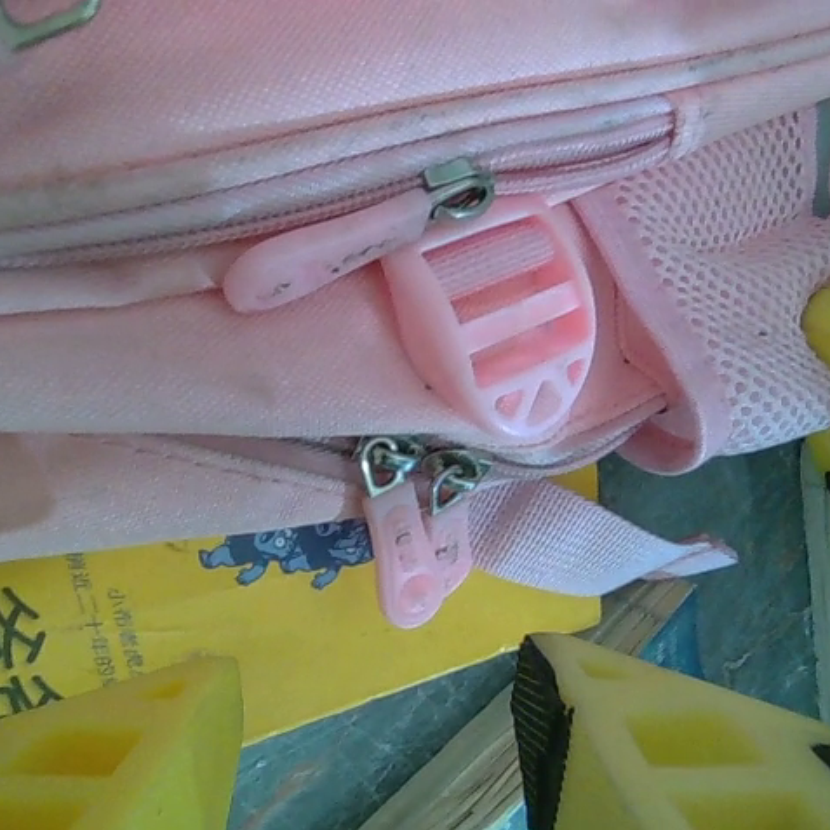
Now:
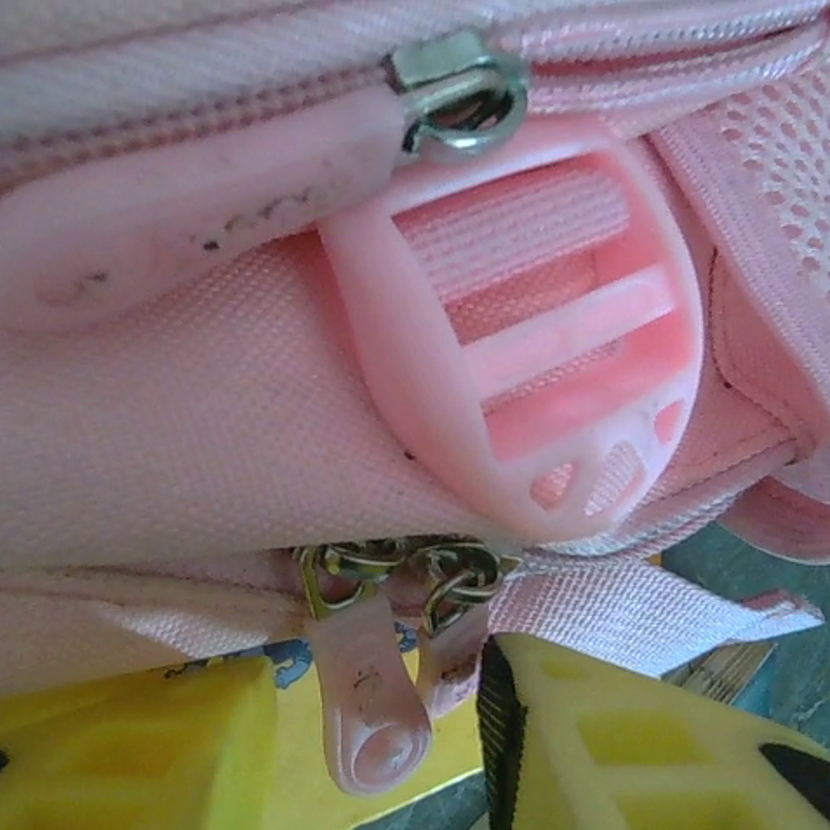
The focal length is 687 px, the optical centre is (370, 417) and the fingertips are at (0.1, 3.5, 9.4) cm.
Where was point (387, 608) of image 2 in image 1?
[412, 489]
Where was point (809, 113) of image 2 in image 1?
[671, 187]
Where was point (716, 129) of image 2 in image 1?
[611, 197]
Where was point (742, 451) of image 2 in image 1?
[632, 402]
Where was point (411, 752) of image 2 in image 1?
[431, 599]
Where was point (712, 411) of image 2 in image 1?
[613, 376]
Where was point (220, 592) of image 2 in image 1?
[312, 478]
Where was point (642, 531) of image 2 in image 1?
[570, 451]
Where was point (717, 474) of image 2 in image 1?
[617, 417]
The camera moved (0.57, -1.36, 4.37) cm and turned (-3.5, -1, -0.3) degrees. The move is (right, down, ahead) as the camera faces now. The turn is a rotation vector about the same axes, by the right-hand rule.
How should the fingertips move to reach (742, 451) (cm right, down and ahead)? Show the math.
Same point in image 1: (632, 402)
Lens distortion: small
With the camera's turn undone = (632, 402) rotated by (3.5, 1, 0.3) degrees = (647, 361)
Parallax in x = 647 - 742 = -95 px
Pixels from centre = 647 - 370 = 277 px
Depth = (focal length · move right - pixels from centre · move ahead) / parallax = (687 · 0.57 - 277 · 4.37) / (-95) = (391.59 - 1210.49) / (-95) = -818.9 / (-95) = 8.6 cm
Right of the camera = (x - centre x) · depth / focal length = (742 - 370) · 8.6 / 687 = 4.7 cm
Down from the camera = (y - centre y) · depth / focal length = (451 - 417) · 8.6 / 687 = 0.4 cm
Offset = (right, down, depth) - fingertips = (4.7, 0.4, 8.6) - (0.1, 3.5, 9.4) = (4.6, -3.1, -0.8) cm
Between the fingers? no
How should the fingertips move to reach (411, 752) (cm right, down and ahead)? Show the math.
Same point in image 1: (431, 599)
Lens distortion: small
With the camera's turn undone = (431, 599) rotated by (3.5, 1, 0.3) degrees = (441, 555)
Parallax in y = 555 - 752 = -197 px
Pixels from centre = 555 - 417 = 138 px
Depth = (focal length · move down - pixels from centre · move ahead) / parallax = (687 · (-1.36) - 138 · 4.37) / (-197) = (-934.32 - 603.06) / (-197) = -1537.38 / (-197) = 7.8 cm
Right of the camera = (x - centre x) · depth / focal length = (411 - 370) · 7.8 / 687 = 0.5 cm
Down from the camera = (y - centre y) · depth / focal length = (752 - 417) · 7.8 / 687 = 3.8 cm
Offset = (right, down, depth) - fingertips = (0.5, 3.8, 7.8) - (0.1, 3.5, 9.4) = (0.4, 0.3, -1.6) cm
Between the fingers? yes
